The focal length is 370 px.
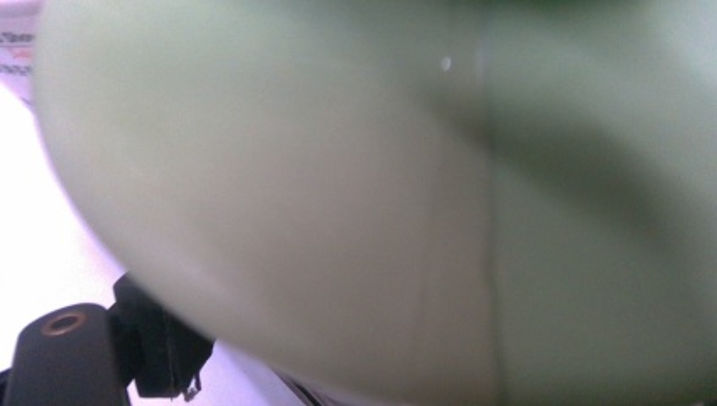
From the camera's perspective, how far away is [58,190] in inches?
9.35

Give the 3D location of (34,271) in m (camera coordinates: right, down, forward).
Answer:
(-0.187, 0.040, 0.211)

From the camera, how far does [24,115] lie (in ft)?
0.879

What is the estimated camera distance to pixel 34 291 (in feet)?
0.672

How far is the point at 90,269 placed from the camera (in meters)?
0.212

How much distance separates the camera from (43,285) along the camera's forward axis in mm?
207

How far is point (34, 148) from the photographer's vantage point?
0.834 feet

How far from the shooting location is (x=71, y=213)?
0.229 meters

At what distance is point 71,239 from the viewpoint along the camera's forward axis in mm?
221

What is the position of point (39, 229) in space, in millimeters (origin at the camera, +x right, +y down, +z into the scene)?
(-196, 16, 224)
